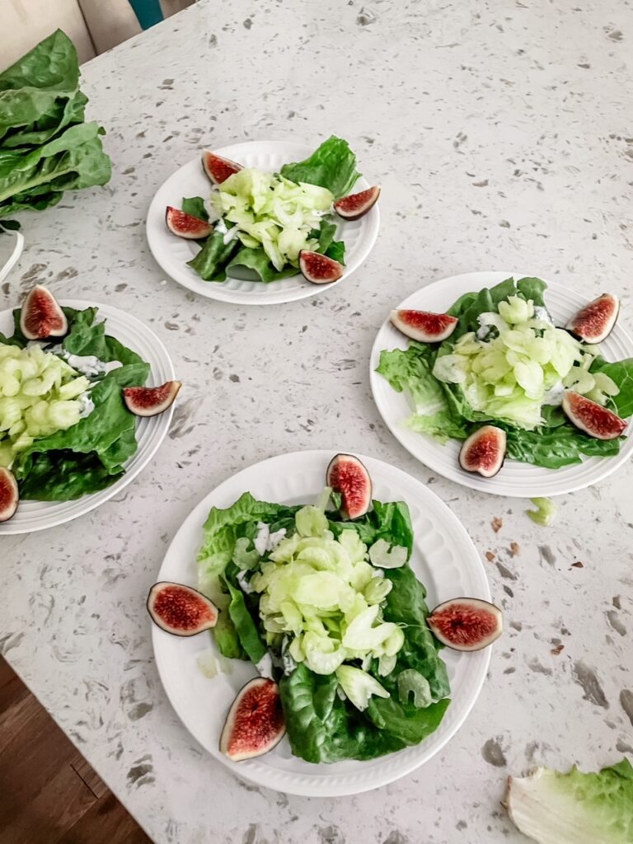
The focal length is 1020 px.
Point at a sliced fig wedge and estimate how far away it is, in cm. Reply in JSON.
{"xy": [253, 721], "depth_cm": 61.1}
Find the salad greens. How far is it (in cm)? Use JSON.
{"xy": [329, 621], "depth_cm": 64.0}
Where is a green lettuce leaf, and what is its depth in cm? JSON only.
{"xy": [326, 168], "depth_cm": 88.7}
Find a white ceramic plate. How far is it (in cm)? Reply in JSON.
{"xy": [430, 567], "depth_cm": 68.4}
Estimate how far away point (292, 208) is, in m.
0.84
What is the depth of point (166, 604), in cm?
65.4
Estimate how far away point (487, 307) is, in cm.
77.9
